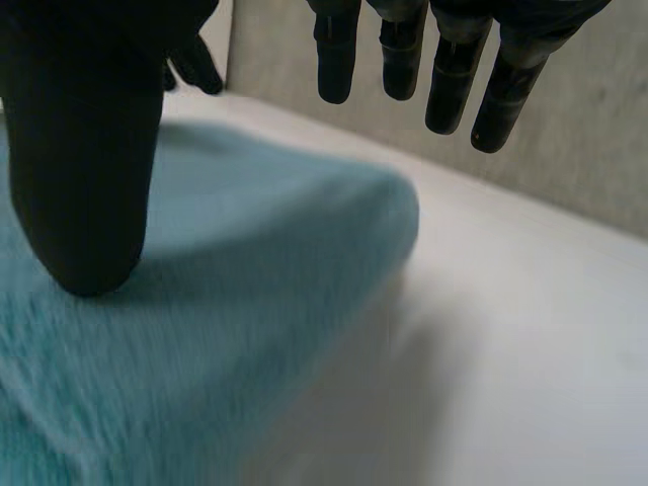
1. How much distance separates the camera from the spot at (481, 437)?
21.1 centimeters
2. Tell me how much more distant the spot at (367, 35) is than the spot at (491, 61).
10.0 centimeters
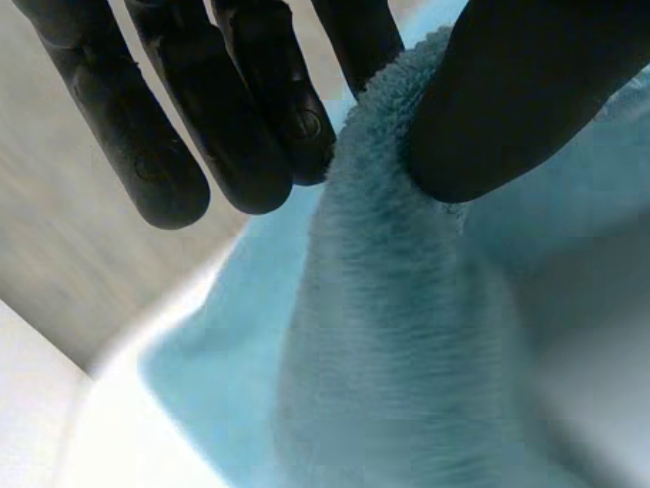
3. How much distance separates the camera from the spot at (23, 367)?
53.9 centimeters
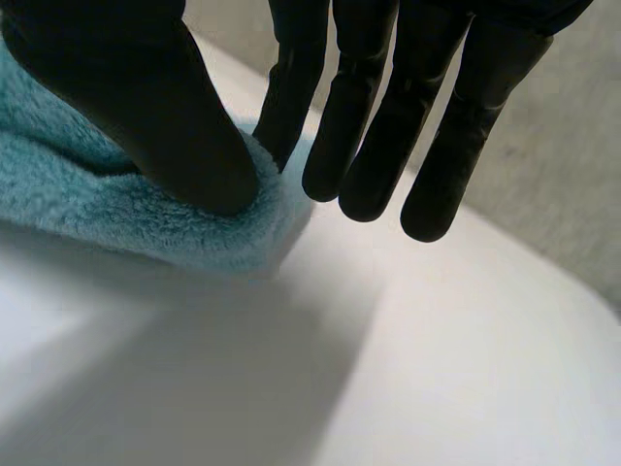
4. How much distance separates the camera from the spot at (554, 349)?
30.6 centimeters
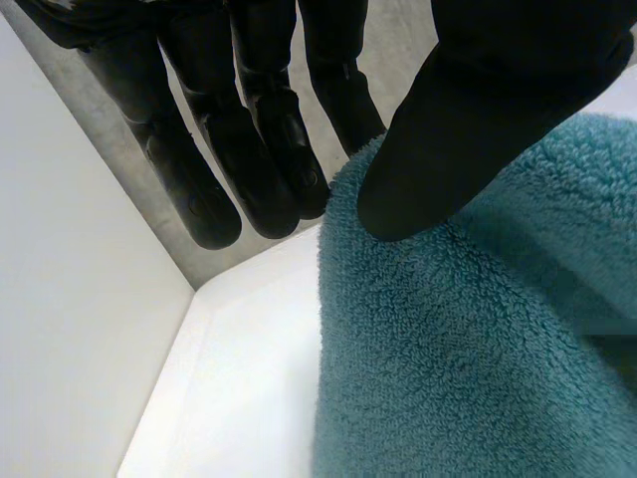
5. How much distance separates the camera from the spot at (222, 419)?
37.0 centimeters
